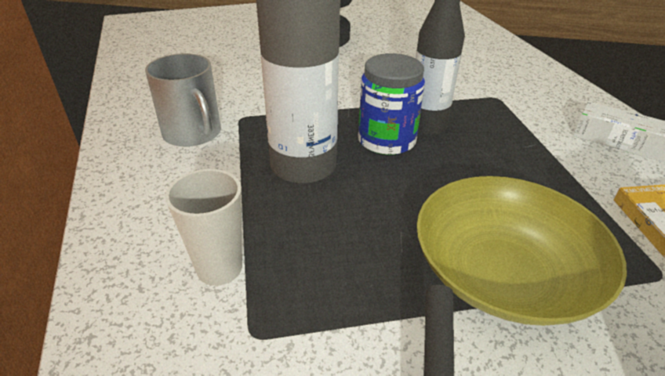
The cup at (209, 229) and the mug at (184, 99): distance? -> Around 10.4 inches
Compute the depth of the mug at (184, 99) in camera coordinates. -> Around 23.8 inches
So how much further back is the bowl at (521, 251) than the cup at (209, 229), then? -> Around 3.7 inches
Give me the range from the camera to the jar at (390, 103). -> Around 22.9 inches
